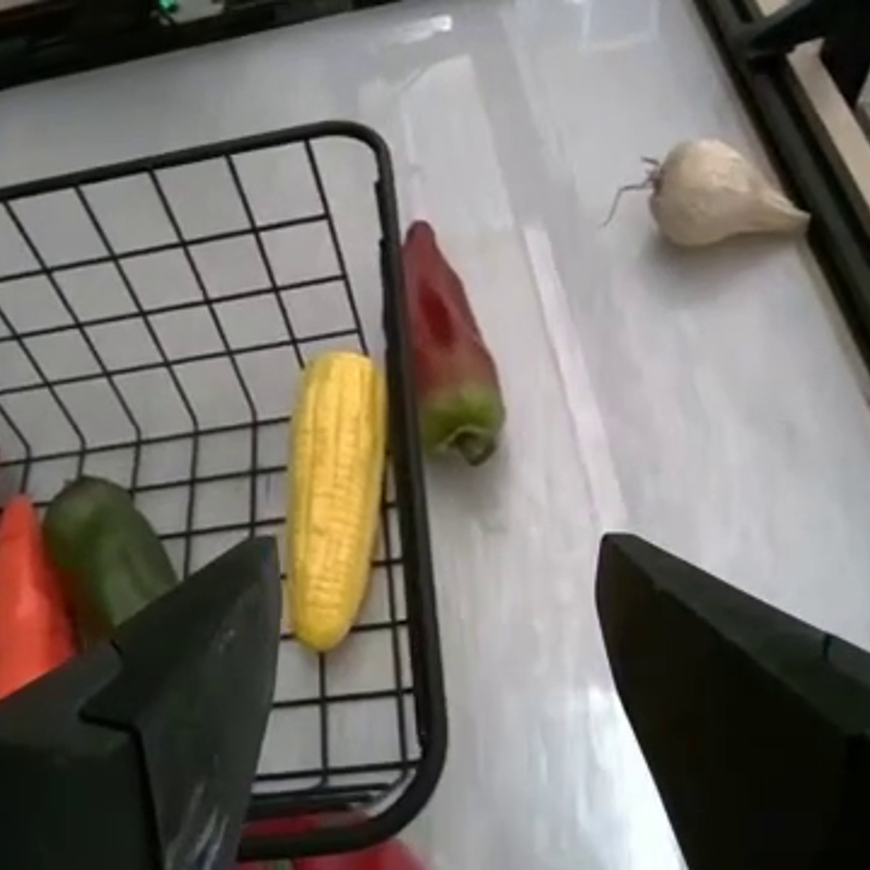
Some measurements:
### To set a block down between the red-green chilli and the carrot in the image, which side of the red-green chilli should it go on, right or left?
Left.

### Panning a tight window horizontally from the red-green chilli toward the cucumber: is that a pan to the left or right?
Left.

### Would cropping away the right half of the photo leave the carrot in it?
Yes.

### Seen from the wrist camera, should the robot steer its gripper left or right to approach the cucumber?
Left.

